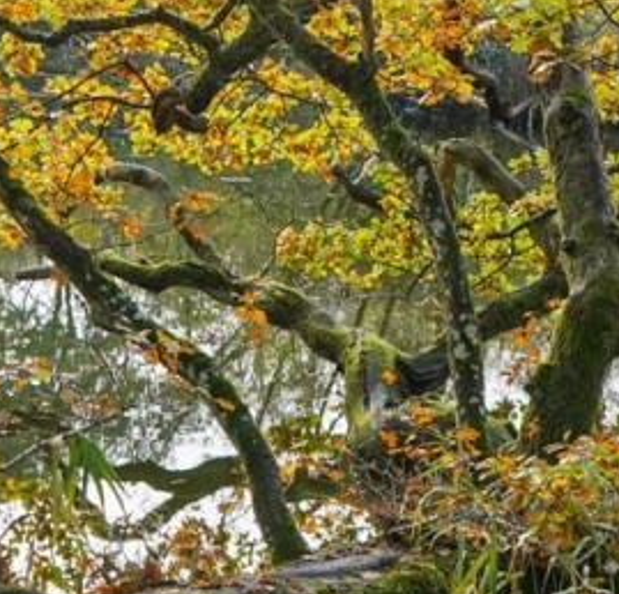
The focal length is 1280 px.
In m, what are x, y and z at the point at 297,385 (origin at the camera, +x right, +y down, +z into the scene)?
(-0.13, 1.05, 15.60)

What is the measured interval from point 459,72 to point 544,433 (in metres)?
3.04

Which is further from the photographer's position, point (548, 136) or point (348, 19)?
point (348, 19)

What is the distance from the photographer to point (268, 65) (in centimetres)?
1067

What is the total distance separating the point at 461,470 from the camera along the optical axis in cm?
568

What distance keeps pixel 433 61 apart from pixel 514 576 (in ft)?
17.0

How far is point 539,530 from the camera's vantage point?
15.9 ft

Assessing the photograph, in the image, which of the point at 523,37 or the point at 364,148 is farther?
the point at 364,148

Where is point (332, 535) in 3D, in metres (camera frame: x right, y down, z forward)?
(0.16, 1.54, 8.55)

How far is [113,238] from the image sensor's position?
20.4 metres

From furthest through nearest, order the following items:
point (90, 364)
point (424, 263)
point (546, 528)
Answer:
point (90, 364)
point (424, 263)
point (546, 528)

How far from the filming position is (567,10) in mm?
4657

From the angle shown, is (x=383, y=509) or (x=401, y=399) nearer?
(x=383, y=509)

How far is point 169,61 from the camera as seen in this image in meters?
26.8

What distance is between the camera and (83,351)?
1624cm

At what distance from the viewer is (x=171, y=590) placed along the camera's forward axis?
4.88m

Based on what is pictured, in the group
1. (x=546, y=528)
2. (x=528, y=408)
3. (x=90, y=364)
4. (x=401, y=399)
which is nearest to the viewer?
(x=546, y=528)

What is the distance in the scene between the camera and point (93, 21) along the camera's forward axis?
8012 millimetres

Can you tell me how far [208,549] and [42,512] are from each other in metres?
1.70

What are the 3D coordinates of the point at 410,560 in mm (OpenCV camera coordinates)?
(416, 1065, 5324)

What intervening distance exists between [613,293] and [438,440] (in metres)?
1.51

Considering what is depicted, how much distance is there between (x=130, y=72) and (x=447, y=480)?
3110 mm

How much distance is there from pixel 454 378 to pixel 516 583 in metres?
2.03
